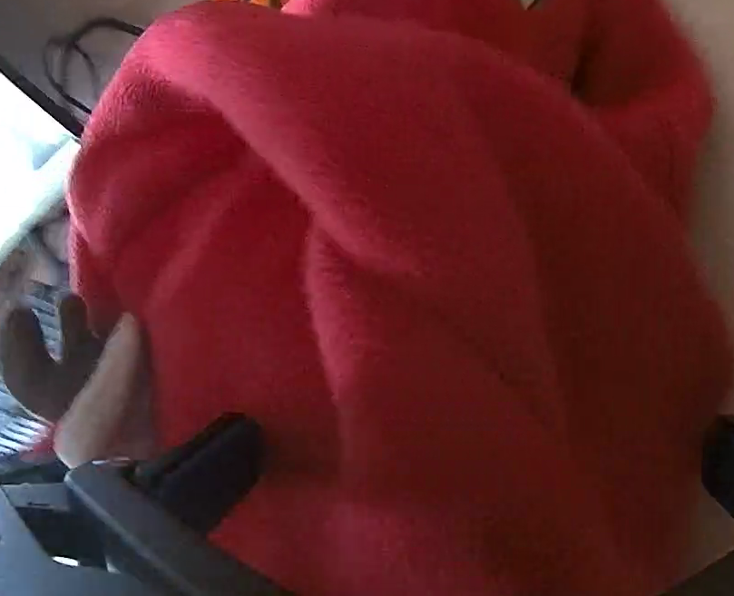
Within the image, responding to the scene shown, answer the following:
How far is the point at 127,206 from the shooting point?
0.521 feet

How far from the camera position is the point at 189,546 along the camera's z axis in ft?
0.244

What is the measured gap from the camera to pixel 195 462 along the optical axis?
109 millimetres

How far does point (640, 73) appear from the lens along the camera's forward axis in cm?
18.3

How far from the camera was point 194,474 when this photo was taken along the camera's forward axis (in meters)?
0.107

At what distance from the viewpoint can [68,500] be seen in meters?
0.086

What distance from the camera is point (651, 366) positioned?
0.123 meters

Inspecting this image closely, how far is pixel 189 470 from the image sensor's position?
106 millimetres
